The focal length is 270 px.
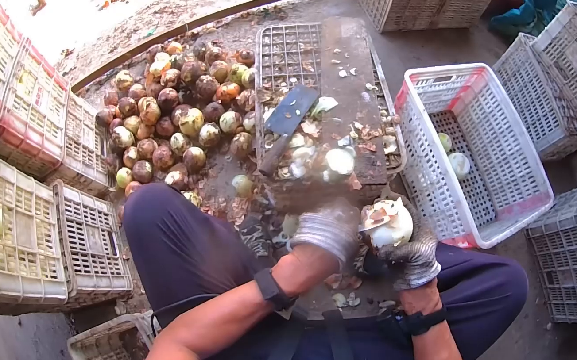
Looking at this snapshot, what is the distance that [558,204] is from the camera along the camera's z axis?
738mm

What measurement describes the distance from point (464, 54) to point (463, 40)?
0.10 m

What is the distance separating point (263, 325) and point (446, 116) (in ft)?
3.10

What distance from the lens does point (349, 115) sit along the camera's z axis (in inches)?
24.08

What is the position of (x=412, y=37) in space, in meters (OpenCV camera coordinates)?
(0.556, -0.662, 1.041)

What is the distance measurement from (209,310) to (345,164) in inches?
15.28

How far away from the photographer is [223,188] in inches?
34.52

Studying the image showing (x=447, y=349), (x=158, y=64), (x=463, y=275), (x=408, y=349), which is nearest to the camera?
(x=447, y=349)

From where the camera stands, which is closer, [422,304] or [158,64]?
[422,304]

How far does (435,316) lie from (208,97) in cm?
92.8

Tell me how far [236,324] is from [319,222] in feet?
0.60

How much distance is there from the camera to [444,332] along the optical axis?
1.017 ft

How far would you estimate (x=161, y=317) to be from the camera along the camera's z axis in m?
0.38

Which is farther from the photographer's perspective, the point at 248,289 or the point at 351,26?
the point at 351,26

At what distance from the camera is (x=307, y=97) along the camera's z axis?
642 millimetres

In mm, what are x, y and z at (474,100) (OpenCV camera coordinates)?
(640, -274, 761)

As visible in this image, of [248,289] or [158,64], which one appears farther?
[158,64]

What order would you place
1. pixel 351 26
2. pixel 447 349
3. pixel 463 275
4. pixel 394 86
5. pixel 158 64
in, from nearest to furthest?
pixel 447 349
pixel 463 275
pixel 351 26
pixel 158 64
pixel 394 86

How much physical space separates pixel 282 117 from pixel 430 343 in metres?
0.55

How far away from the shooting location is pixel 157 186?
1.234 ft

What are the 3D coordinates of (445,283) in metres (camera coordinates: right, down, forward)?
(0.271, 0.190, 0.401)

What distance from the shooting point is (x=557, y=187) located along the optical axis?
1.43m

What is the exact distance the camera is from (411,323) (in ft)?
1.11
